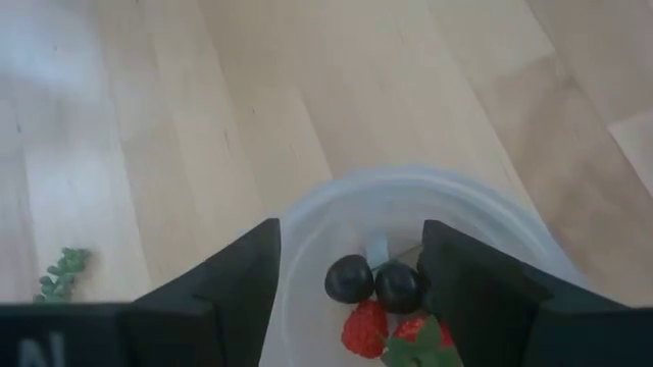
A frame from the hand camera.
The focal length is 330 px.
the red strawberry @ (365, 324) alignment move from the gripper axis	right by 0.8 centimeters and down by 6.5 centimeters
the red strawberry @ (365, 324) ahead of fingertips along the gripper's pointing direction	2.9 centimeters
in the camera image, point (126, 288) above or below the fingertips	below
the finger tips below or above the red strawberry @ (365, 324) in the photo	above
